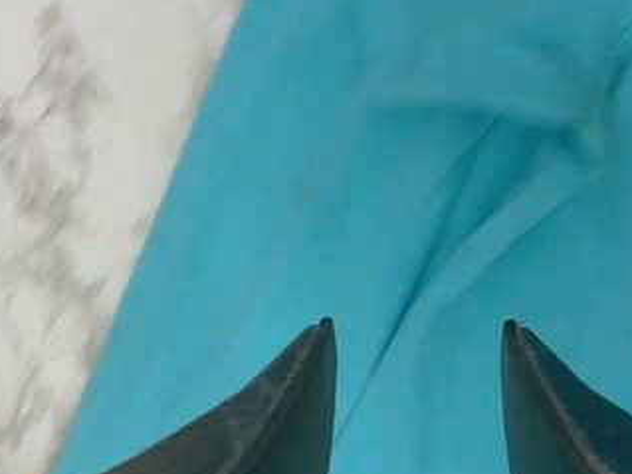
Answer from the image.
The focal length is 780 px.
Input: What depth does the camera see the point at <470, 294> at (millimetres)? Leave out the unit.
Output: 265
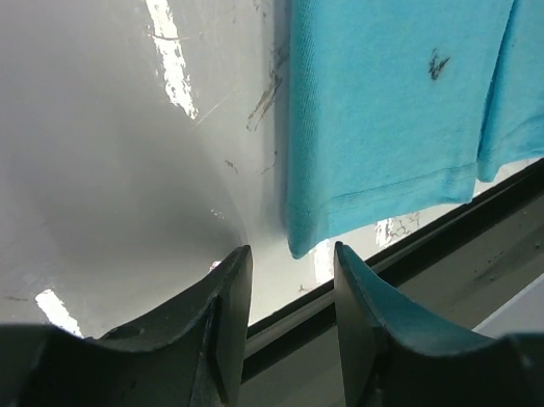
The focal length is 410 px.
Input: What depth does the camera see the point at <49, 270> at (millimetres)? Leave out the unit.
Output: 117
